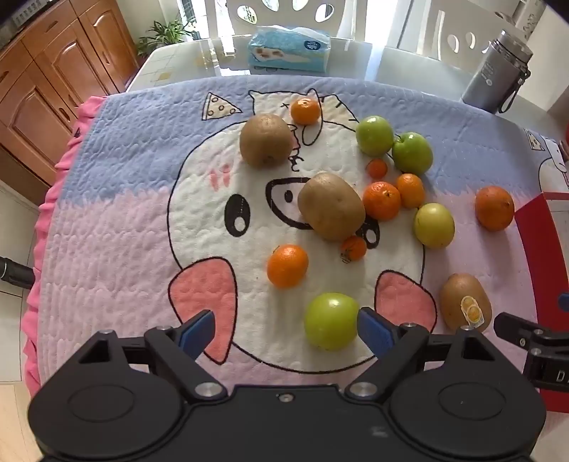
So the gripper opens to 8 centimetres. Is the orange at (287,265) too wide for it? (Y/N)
N.
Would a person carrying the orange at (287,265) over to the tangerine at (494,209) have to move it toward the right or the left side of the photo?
Right.
